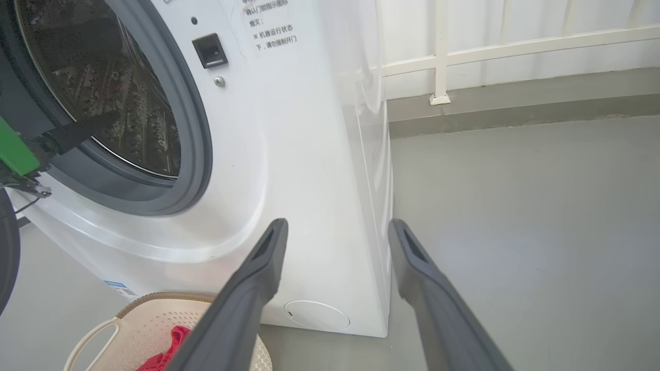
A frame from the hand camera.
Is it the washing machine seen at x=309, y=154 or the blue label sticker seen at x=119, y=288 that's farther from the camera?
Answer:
That would be the blue label sticker.
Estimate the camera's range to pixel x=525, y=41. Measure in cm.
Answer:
76.9 centimetres from the camera.
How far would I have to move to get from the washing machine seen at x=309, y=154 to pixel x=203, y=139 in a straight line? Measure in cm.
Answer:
I get 11.7 centimetres.
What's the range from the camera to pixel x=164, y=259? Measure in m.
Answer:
That's 0.378 metres.
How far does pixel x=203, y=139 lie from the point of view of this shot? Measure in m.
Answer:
Looks like 0.245 metres.
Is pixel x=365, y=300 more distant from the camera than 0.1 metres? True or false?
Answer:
True
